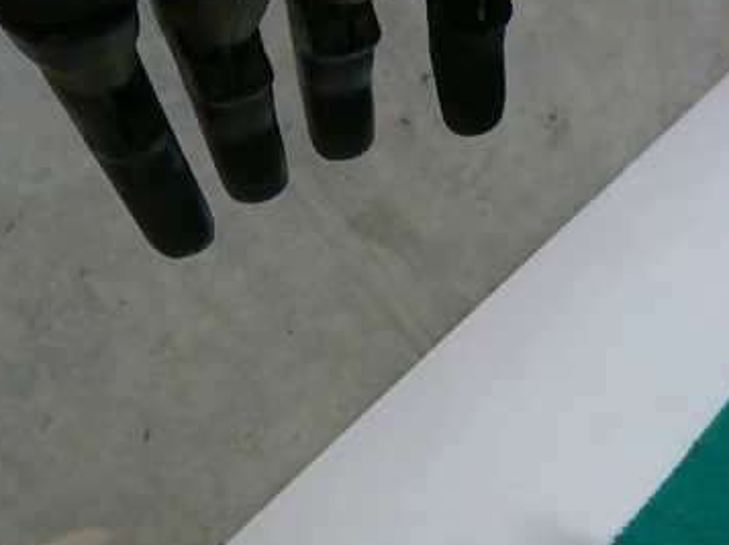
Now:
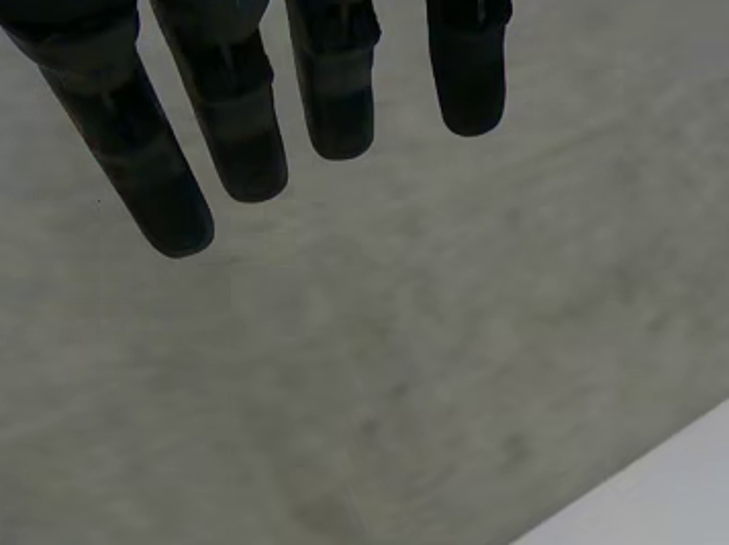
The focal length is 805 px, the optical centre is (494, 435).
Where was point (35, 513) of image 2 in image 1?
[103, 259]
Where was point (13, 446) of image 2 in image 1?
[60, 194]
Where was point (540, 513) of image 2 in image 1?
[590, 188]
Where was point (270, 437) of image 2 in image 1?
[307, 148]
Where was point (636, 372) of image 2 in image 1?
[668, 19]
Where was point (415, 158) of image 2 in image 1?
out of view
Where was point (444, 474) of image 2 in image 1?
[488, 161]
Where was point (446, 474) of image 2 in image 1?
[490, 161]
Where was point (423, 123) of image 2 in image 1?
out of view
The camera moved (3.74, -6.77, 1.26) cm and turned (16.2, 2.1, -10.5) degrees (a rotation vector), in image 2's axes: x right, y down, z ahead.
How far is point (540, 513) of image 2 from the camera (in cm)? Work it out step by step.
In image 1: (590, 188)
Lens distortion: small
With the camera's turn undone = (590, 188) rotated by (-16.2, -2.1, 10.5) degrees = (578, 440)
Shift in y = 440 − 513 = -73 px
Pixels from centre = 440 − 435 = 5 px
Depth = (focal length × move down − pixels from centre × move ahead) ÷ shift = (805 × (-6.77) − 5 × 1.26) ÷ (-73) = (-5449.85 − 6.3) ÷ (-73) = -5456.15 ÷ (-73) = 74.7 cm
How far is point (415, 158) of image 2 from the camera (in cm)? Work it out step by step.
In image 1: out of view, so can't triangulate
Estimated depth ≈ 68.7 cm
